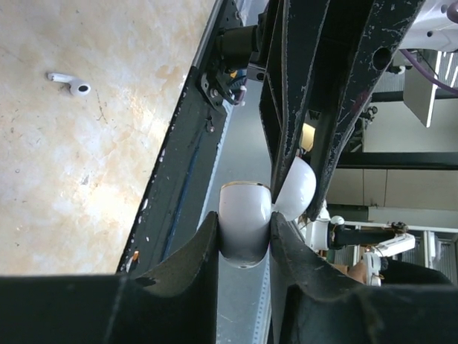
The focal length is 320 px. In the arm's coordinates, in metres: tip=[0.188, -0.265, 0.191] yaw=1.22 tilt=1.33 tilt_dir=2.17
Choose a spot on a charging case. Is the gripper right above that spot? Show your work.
Charging case: pixel (244, 212)
Spot straight below the gripper: (5, 210)
Offset right in the image ≈ -0.022 m (measured in the arm's xy plane; from this camera angle, the point appears right of the landing spot)
Offset up in the image ≈ 0.006 m
Image right, in the arm's axes = (cos(yaw), sin(yaw)) = (cos(1.22), sin(1.22)) = (0.344, 0.939)
Image up, in the arm's axes = (-sin(yaw), cos(yaw)) = (-0.939, 0.344)
Move = offset right * image right + offset up * image up = -0.022 * (0.344, 0.939) + 0.006 * (-0.939, 0.344) = (-0.013, -0.019) m
New position = tip + move = (0.188, -0.265) + (-0.013, -0.019) = (0.175, -0.284) m
Length of the move = sqrt((-0.013)^2 + (-0.019)^2) = 0.023 m
Lined up (within 0.02 m)? 0.023 >= 0.02, so no
